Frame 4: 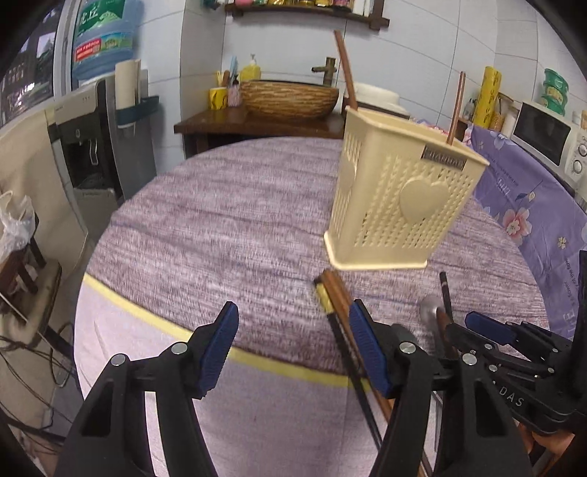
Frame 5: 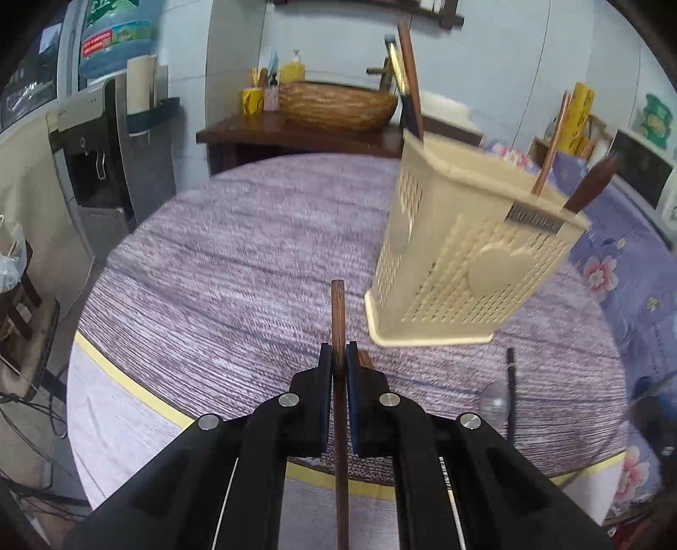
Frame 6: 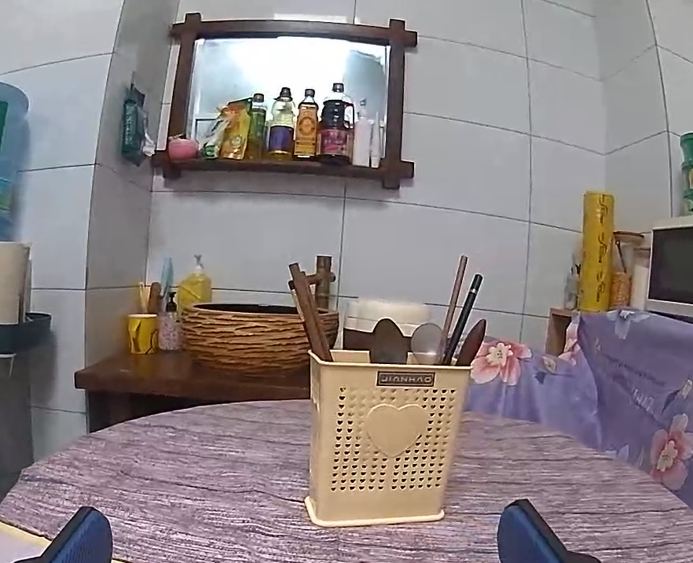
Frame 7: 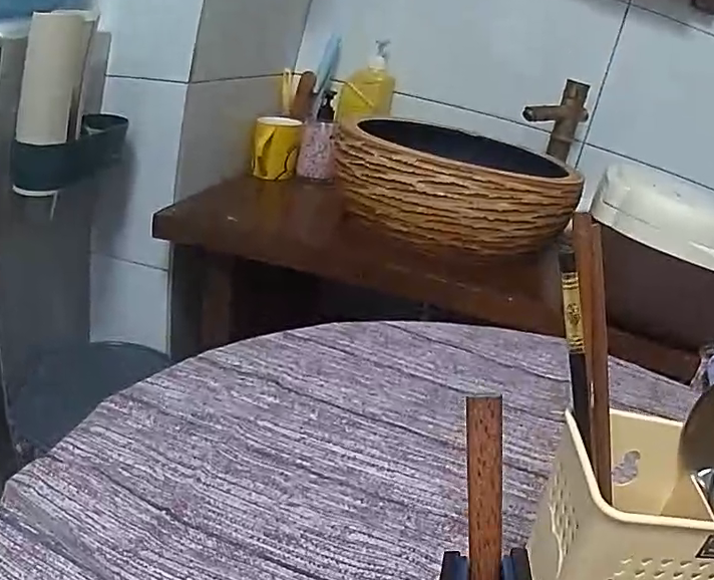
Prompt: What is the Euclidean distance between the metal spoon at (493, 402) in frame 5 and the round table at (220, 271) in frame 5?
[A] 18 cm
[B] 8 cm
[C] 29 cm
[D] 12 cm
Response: C

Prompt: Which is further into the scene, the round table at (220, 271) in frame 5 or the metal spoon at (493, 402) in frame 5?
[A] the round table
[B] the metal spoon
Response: A

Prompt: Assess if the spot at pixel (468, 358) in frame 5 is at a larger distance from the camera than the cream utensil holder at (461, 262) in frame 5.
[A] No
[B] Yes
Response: B

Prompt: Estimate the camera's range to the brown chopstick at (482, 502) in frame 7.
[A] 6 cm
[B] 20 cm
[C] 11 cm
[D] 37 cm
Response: C

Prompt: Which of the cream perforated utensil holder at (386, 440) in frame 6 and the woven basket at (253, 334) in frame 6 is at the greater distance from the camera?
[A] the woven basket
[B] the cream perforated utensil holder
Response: A

